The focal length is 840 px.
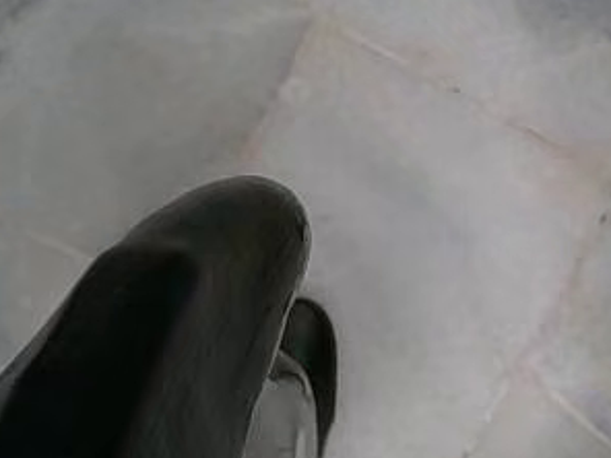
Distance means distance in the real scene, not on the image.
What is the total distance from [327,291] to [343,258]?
0.093ft

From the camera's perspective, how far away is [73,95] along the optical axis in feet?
2.182

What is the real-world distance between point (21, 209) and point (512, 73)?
1.289 ft

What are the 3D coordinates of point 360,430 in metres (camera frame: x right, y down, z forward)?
(0.043, 0.155, 0.644)

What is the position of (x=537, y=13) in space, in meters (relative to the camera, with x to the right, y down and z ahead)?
(0.182, -0.170, 0.633)

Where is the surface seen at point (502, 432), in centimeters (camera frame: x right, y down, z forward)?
(15.3, 15.8, 63.3)

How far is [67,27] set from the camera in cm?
66.4

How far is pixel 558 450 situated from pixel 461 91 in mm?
291

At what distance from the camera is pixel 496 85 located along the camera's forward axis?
2.084 ft

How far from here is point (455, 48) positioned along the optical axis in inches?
25.13

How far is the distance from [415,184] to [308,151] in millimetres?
87

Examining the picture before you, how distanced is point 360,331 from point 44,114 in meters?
0.293

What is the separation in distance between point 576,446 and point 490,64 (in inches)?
12.07

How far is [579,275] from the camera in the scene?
0.628 m

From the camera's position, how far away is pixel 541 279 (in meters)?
0.630

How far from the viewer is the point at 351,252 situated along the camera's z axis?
64.5 cm

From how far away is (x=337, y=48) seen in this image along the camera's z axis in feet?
2.120

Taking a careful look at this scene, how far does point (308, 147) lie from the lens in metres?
0.648
